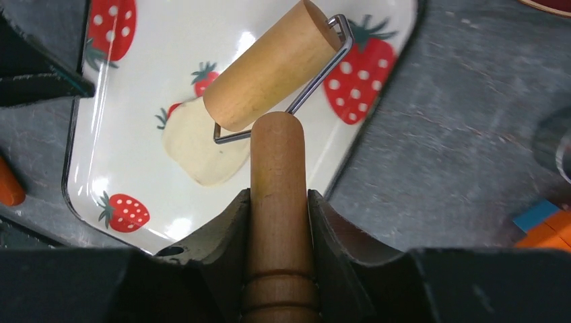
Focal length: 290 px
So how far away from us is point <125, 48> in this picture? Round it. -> around 0.27 m
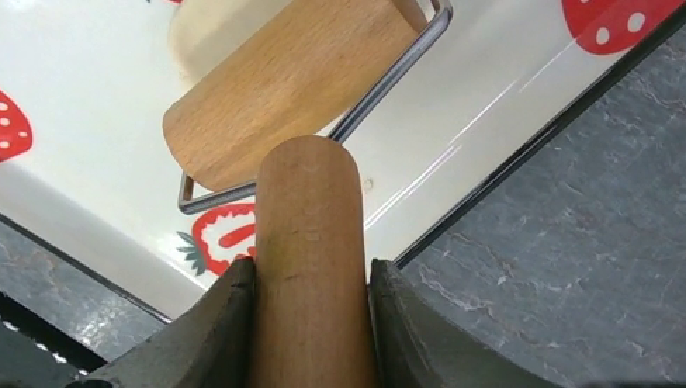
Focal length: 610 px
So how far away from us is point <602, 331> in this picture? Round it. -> around 0.32 m
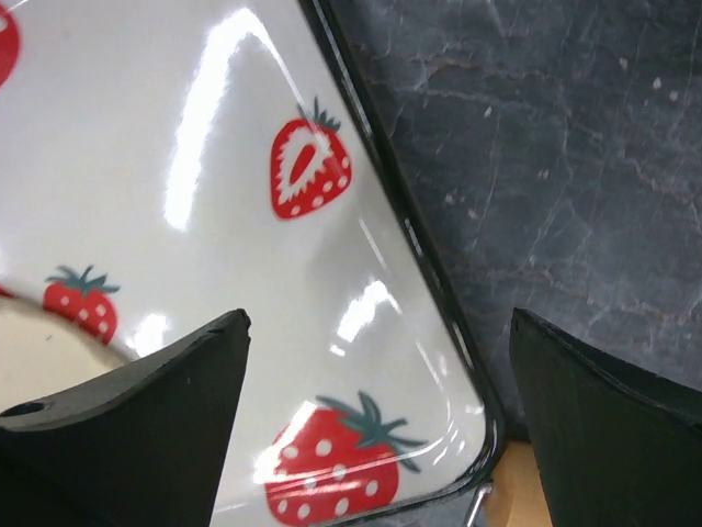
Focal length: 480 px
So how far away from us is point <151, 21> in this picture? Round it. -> around 0.16 m
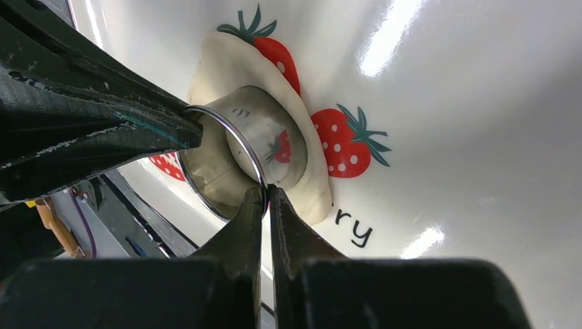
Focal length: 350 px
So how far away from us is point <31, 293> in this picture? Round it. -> around 0.03 m
